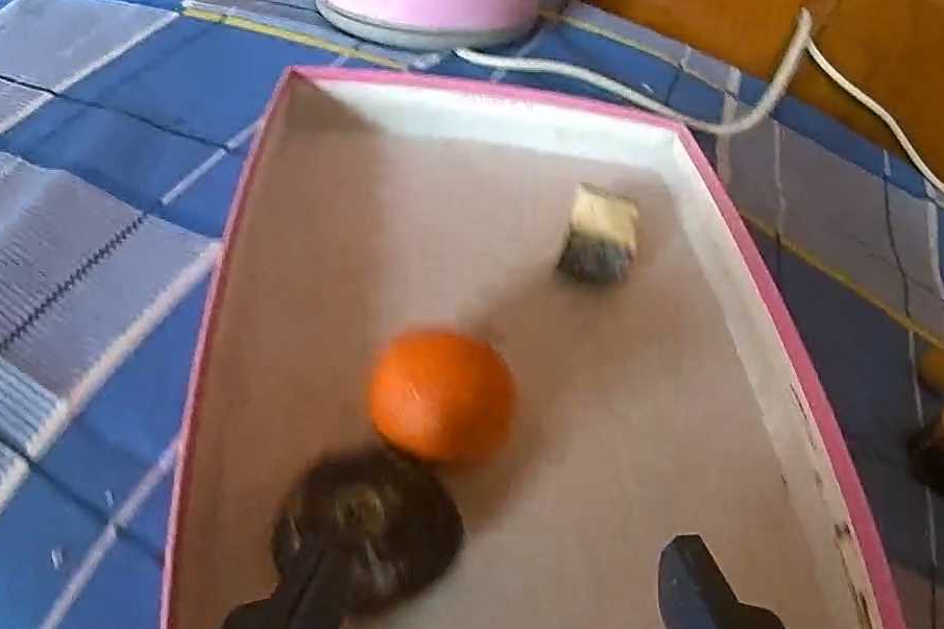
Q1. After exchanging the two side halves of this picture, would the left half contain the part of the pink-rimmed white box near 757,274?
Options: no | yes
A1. yes

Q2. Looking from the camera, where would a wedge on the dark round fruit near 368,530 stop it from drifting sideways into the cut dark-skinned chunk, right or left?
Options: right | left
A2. right

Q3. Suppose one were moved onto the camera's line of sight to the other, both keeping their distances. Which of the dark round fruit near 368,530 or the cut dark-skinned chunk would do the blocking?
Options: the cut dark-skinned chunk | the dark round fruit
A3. the dark round fruit

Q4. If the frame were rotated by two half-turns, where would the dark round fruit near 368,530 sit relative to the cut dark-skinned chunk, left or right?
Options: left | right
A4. left

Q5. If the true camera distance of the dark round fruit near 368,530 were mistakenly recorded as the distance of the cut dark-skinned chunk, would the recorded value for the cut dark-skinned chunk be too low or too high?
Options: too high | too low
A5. too low

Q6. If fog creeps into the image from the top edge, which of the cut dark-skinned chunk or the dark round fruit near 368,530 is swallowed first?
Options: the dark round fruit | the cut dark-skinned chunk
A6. the cut dark-skinned chunk

